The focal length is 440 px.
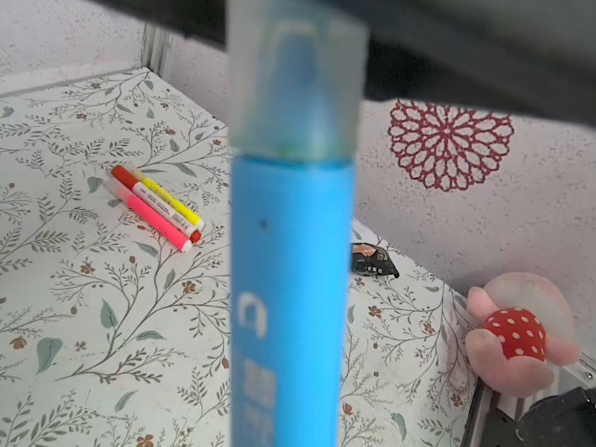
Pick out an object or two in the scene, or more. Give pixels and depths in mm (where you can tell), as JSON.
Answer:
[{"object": "pink plush toy", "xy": [518, 333], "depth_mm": 525}, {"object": "translucent pen cap", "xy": [296, 69]}, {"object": "blue pen", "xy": [287, 326]}, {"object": "yellow pen", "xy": [167, 198], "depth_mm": 546}]

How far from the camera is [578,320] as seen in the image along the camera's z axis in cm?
63.7

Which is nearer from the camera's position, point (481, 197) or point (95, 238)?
point (95, 238)

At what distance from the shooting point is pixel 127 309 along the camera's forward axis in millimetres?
433

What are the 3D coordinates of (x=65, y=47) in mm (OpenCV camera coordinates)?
(-371, -262, 684)

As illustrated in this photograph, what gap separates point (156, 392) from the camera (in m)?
0.385

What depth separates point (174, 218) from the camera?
525mm

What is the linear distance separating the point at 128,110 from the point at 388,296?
1.549 ft

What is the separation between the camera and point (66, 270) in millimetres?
437

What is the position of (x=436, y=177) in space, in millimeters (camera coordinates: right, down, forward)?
(205, -65, 662)

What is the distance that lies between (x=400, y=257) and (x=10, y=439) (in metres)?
0.506

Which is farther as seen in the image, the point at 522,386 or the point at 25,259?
the point at 522,386

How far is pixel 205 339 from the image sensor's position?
0.442 meters

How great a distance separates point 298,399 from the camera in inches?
2.18

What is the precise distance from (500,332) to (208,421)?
35.2cm

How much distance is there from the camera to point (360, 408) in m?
0.453

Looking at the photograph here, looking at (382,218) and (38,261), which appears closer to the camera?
(38,261)

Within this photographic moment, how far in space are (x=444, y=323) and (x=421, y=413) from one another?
0.149 metres
